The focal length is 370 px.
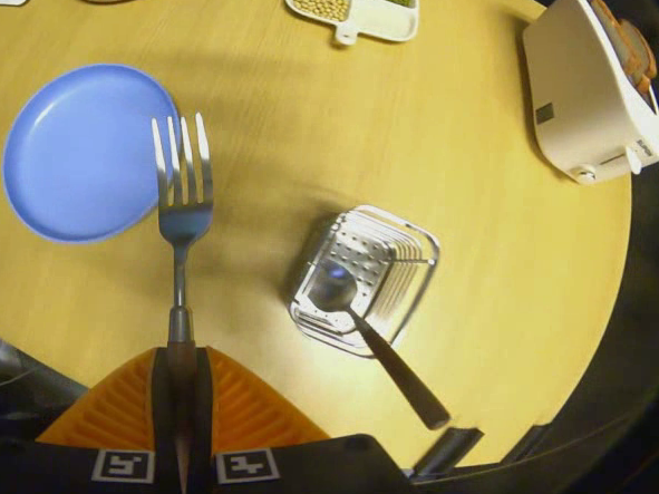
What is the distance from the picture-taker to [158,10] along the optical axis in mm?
315

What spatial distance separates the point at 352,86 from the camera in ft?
1.130

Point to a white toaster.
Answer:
(590, 90)

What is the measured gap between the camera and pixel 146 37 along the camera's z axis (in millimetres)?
310

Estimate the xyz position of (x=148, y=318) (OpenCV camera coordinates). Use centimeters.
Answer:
(-16.0, 7.9, 30.0)

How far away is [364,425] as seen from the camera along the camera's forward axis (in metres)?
0.331

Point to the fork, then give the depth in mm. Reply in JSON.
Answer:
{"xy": [184, 221], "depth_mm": 142}

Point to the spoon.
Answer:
(369, 328)

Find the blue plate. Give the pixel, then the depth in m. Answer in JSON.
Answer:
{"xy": [87, 154], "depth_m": 0.289}

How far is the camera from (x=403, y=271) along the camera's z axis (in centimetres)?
33.7

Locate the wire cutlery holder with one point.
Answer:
(366, 279)

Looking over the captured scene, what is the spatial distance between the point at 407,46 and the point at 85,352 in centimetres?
51.8

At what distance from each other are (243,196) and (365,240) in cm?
11.8

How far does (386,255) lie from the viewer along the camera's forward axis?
1.088ft

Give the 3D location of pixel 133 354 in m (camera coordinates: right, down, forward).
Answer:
(-0.174, 0.122, 0.296)

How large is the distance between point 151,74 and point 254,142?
0.147 m

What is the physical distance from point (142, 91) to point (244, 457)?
1.196ft

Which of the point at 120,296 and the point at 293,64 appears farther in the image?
the point at 293,64

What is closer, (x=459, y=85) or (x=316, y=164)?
(x=316, y=164)

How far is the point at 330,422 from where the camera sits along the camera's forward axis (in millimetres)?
327

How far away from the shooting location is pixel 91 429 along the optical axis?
0.069 m

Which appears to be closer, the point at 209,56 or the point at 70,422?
the point at 70,422
